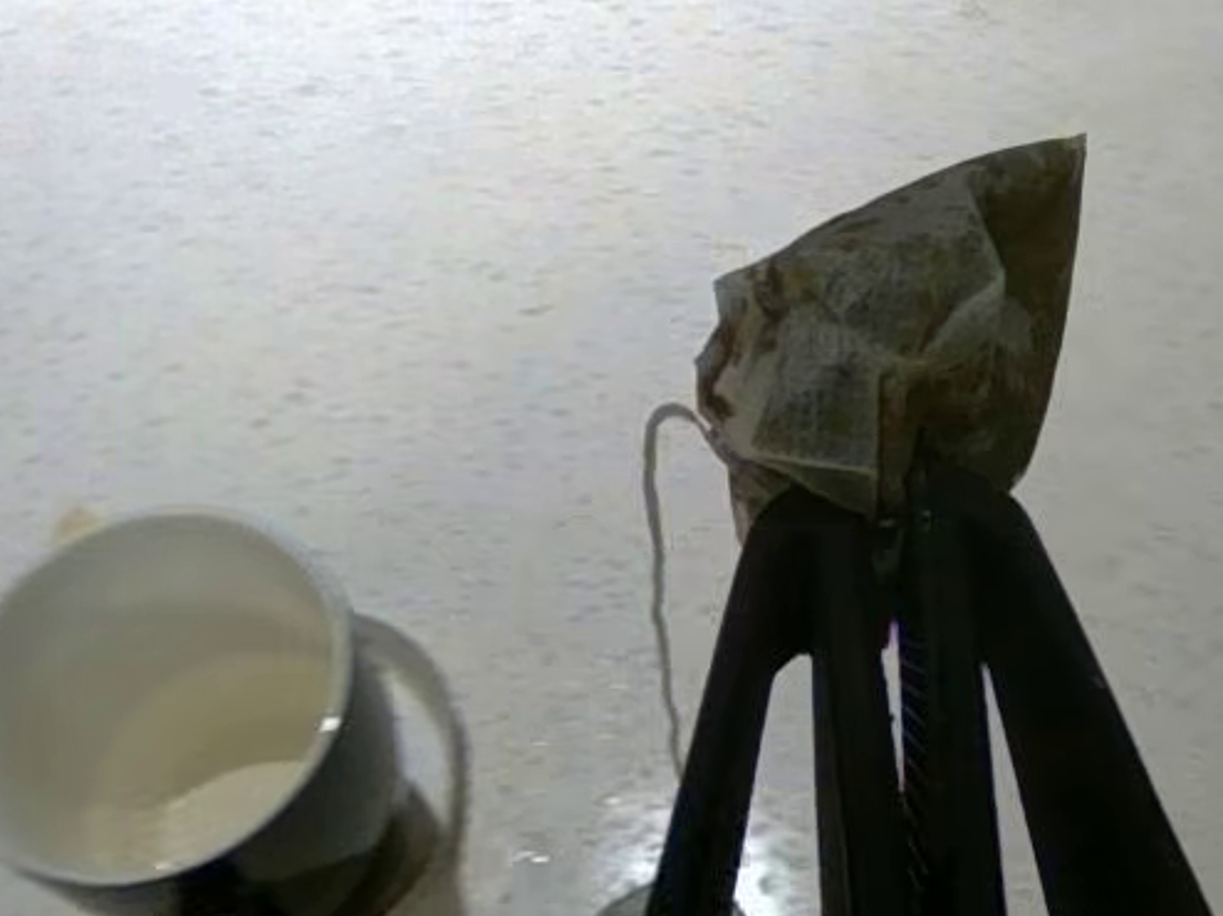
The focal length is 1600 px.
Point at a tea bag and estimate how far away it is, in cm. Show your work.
Pixel: (887, 325)
Opposite edges: (699, 383), (1065, 307)
Apparent size = sqrt((1065 - 699)^2 + (383 - 307)^2) = 374 px
True size ≈ 2.9 cm
Distance from the camera = focal length * true size / apparent size = 1600 * 2.9 / 374 = 12.4 cm
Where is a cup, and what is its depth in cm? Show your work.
Pixel: (172, 726)
Opposite edges: (10, 590), (369, 882)
Apparent size = sqrt((369 - 10)^2 + (882 - 590)^2) = 463 px
True size ≈ 10.5 cm
Distance from the camera = focal length * true size / apparent size = 1600 * 10.5 / 463 = 36.3 cm
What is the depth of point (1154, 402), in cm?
46.5
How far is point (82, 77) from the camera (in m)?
0.566
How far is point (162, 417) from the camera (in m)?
0.492
